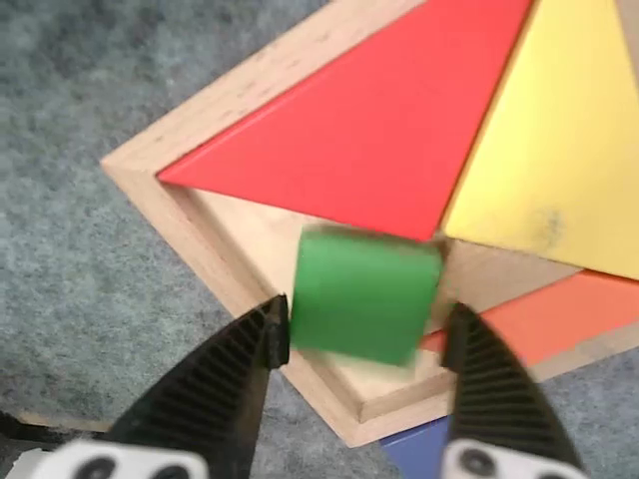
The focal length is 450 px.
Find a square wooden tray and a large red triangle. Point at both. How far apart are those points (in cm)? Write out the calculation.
Square wooden tray: at (201, 214), depth ≈ 12.2 cm
Large red triangle: at (369, 140), depth ≈ 10.6 cm
Offset across the image ≈ 4.6 cm
Depth offset = 12.2 - 10.6 = 1.6 cm
Straight-line distance = √(offset across the image² + depth offset²) = √(4.6² + 1.6²) = 4.9 cm
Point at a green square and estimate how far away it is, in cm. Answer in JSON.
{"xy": [364, 293], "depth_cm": 11.5}
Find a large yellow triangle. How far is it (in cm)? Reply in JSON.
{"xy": [559, 150], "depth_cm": 10.6}
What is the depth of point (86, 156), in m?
0.120
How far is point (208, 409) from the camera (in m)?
0.086
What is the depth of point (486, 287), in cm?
12.8
